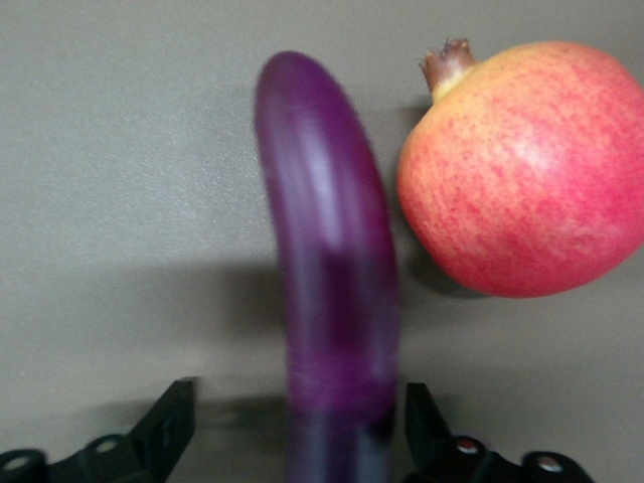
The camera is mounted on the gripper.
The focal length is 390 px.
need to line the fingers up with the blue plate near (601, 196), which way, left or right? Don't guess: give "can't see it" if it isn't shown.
can't see it
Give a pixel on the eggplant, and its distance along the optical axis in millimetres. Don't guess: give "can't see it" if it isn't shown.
(327, 273), 114 millimetres
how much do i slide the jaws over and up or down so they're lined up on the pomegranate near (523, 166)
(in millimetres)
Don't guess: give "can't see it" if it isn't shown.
Move 60 millimetres right and 88 millimetres up.
